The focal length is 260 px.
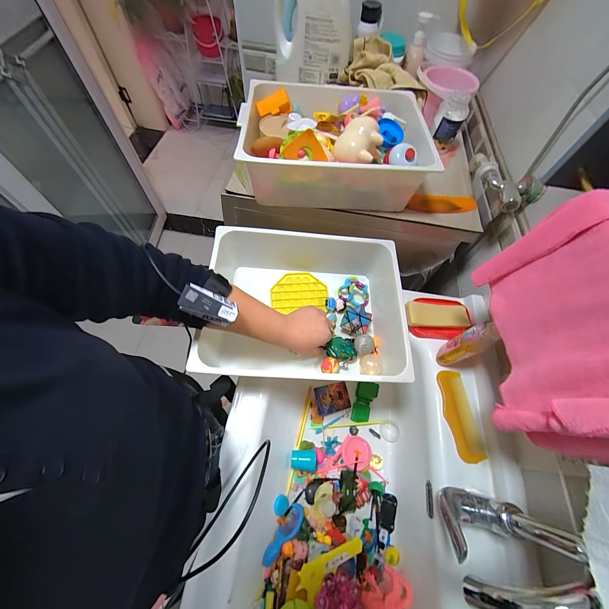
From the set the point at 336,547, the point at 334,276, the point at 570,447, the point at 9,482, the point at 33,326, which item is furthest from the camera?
the point at 334,276

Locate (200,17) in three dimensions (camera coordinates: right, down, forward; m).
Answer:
(-0.698, -1.931, 1.759)

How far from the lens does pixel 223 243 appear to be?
1.795ft

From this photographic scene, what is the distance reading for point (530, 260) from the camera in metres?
0.350

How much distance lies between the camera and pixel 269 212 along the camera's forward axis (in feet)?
1.931

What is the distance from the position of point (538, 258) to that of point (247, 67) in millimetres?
1092

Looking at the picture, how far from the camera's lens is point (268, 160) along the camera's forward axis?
1.448 feet

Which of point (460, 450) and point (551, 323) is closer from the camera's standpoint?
point (551, 323)

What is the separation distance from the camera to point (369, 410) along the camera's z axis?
2.025ft

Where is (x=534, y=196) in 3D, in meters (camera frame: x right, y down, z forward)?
(0.433, -0.203, 0.492)

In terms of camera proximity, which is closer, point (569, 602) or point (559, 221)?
point (569, 602)

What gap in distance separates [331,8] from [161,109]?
2.207 meters

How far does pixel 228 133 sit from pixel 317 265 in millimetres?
2284

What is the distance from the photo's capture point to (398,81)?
0.610m

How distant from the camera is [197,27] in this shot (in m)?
1.781

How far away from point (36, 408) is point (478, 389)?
2.066 feet

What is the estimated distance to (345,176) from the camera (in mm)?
469

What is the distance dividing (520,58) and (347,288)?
74.8 centimetres

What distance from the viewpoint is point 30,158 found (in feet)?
3.100

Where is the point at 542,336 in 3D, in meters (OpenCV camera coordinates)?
(0.294, 0.040, 0.323)

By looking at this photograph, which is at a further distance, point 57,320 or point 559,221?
point 559,221

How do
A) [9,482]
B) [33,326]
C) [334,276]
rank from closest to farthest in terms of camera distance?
[9,482]
[33,326]
[334,276]

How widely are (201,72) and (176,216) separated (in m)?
1.174
